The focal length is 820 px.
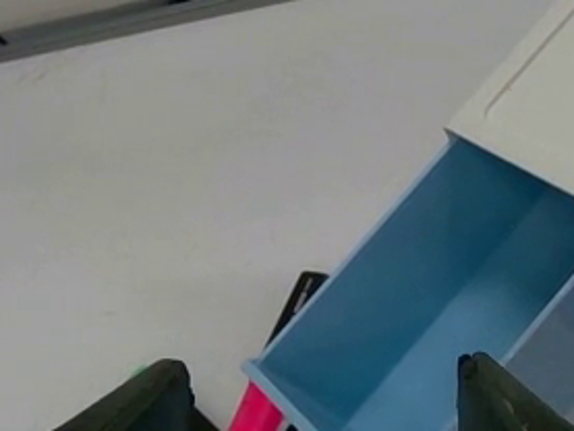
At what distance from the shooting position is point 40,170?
702mm

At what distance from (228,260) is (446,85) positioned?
0.590 ft

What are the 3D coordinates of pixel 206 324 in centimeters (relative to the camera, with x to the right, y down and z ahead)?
(-5.0, 6.8, 51.6)

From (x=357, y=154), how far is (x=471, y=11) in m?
0.129

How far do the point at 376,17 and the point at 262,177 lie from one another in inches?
5.78

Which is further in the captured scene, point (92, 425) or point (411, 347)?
point (411, 347)

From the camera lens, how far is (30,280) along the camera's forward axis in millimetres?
627

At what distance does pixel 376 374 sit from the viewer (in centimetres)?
32.9

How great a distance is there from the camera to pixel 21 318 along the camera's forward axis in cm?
60.6

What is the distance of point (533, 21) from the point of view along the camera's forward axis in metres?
0.523

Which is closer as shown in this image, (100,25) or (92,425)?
(92,425)

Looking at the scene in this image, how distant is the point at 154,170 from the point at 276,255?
154 millimetres

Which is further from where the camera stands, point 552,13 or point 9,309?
point 9,309

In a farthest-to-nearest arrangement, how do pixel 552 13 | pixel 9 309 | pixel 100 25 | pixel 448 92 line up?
pixel 100 25 → pixel 9 309 → pixel 448 92 → pixel 552 13

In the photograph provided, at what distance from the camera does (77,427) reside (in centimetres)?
10.8

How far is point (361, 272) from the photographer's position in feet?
0.969

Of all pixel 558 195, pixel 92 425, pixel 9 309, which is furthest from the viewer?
pixel 9 309

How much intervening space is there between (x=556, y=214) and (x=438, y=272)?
5.7cm

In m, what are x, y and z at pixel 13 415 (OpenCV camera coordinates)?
(-0.182, 0.134, 0.555)

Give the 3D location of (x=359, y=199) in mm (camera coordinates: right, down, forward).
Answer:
(46, -9, 510)

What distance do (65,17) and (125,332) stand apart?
396mm

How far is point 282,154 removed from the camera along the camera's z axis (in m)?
0.568

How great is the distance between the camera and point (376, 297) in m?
0.306
